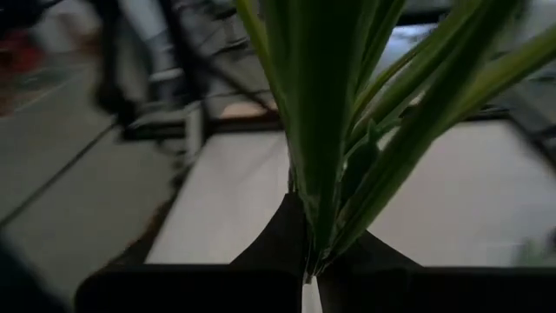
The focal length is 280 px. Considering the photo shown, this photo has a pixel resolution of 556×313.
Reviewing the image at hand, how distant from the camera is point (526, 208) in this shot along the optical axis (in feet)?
1.50

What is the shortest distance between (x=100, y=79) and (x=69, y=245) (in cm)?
140.4

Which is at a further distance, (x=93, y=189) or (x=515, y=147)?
(x=93, y=189)

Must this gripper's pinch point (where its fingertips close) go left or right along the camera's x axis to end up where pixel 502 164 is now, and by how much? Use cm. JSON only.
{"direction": "right", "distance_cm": 41.6}

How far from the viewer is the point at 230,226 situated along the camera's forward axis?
509 mm

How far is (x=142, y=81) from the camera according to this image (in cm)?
174.7

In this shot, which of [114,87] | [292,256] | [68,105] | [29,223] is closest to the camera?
[292,256]

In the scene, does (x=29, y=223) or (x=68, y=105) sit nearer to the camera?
(x=29, y=223)

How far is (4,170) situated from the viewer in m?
2.40

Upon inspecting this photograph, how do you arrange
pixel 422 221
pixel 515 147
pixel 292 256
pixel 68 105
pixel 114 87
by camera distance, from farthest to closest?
pixel 68 105 → pixel 114 87 → pixel 515 147 → pixel 422 221 → pixel 292 256

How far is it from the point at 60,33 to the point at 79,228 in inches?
151.57

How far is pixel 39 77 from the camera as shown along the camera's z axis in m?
4.02

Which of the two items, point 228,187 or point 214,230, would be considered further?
point 228,187

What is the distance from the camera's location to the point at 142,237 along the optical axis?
20.20 inches

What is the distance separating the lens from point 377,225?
471mm

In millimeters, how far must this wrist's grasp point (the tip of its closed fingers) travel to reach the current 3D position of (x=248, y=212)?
435

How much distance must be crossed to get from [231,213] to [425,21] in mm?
976

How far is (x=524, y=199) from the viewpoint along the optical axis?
46.9 cm

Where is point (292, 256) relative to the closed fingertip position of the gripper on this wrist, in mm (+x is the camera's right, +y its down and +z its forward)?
(-8, 3, -47)

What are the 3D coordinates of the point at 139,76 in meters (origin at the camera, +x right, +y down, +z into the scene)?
(-0.886, -0.512, 1.762)

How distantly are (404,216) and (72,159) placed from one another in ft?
9.16

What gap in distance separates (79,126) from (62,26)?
2.31 meters

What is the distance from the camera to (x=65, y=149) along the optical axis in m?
2.55

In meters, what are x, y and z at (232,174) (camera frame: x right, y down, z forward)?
(-0.106, 0.035, 0.625)

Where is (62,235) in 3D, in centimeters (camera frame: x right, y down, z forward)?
(-135.0, 47.3, 172.7)

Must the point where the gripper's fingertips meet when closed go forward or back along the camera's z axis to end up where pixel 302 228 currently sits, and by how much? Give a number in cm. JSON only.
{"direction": "back", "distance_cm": 3.2}

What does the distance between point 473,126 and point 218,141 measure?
24.21 inches
